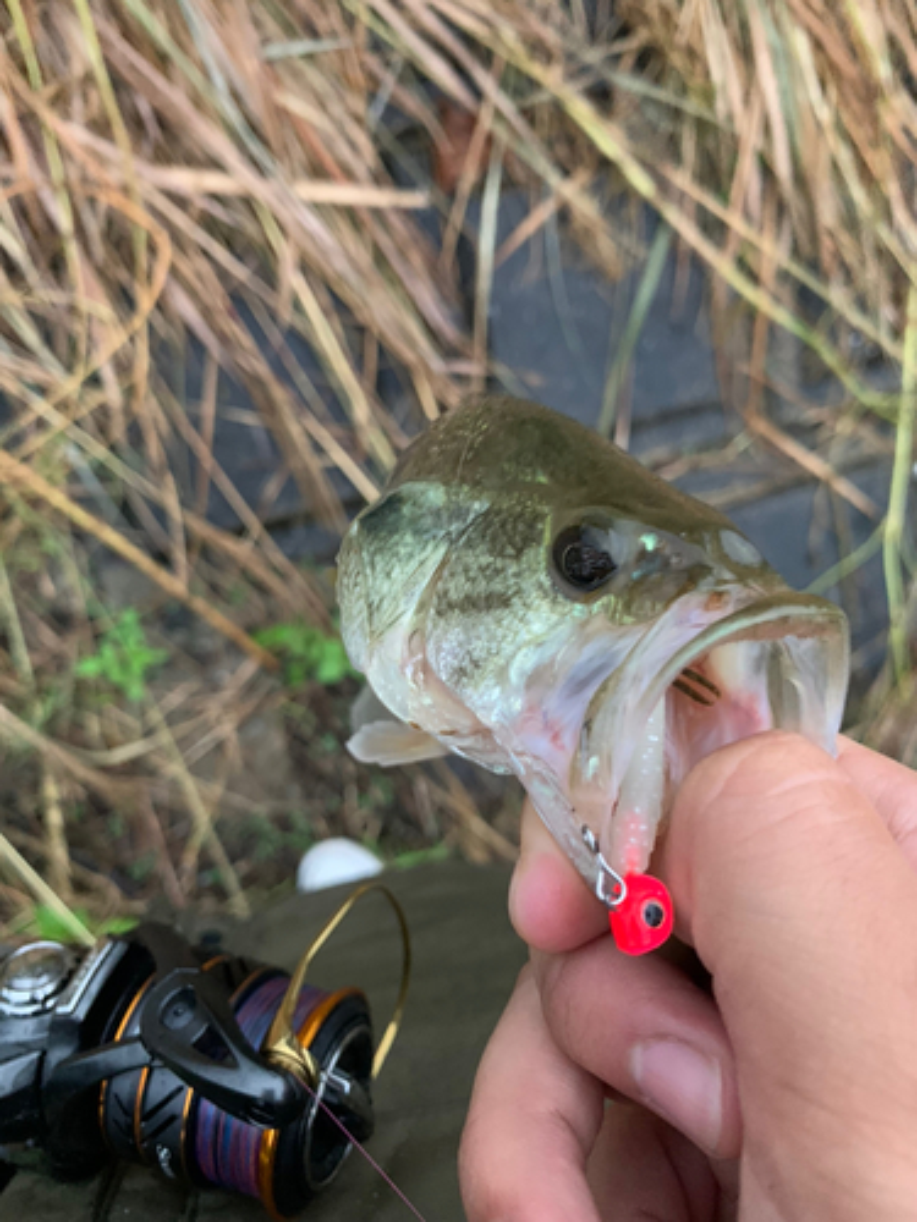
To grasp the red jig head @ [632, 905], the gripper must open about 9 millimeters.
Judging from the image, the red jig head @ [632, 905] is about 19 millimeters long.
The red jig head @ [632, 905] is at a depth of 145 millimeters.
